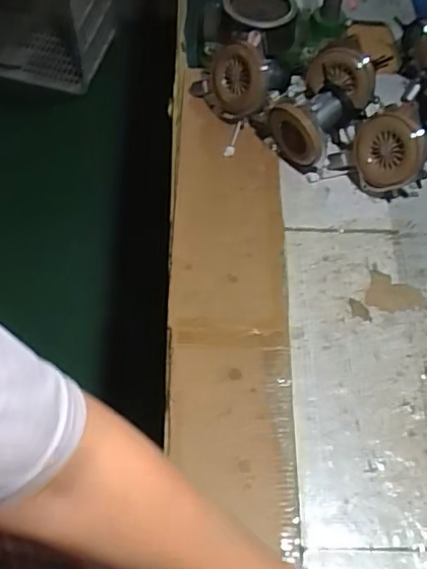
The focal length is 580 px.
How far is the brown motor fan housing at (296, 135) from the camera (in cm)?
82.5
